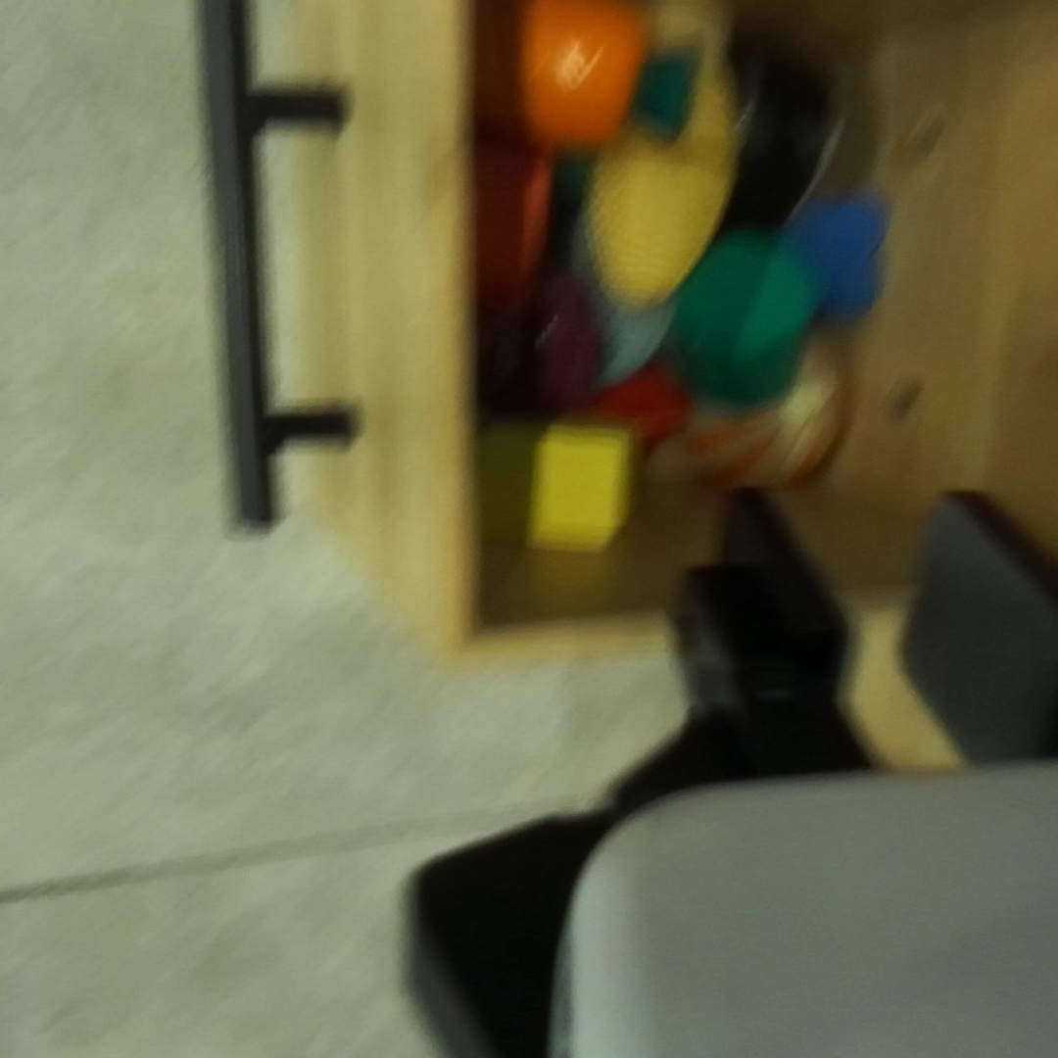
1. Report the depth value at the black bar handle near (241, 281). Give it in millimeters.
242 millimeters, roughly.
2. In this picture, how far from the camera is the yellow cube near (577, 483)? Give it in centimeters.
About 28.1 centimeters.
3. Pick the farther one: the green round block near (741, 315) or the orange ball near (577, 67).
It would be the green round block.
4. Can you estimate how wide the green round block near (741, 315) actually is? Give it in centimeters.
Best guess: 3.9 centimeters.
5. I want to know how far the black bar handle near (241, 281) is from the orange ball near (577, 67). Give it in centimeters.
~9.2 centimeters
